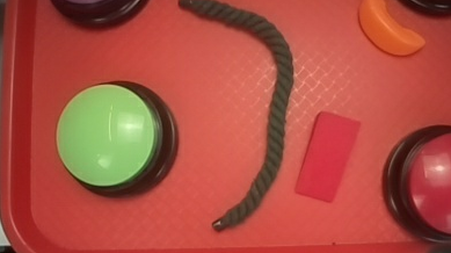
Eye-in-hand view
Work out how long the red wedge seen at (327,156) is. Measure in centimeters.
I make the red wedge seen at (327,156) about 6.3 centimeters.
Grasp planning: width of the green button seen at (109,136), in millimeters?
Close to 69 millimeters.
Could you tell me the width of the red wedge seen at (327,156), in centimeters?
Somewhere near 3.1 centimeters.
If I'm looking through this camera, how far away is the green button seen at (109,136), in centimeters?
Somewhere near 25.0 centimeters.
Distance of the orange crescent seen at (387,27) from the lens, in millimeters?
Depth: 285 millimeters.
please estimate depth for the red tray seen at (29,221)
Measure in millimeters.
About 274 millimeters.
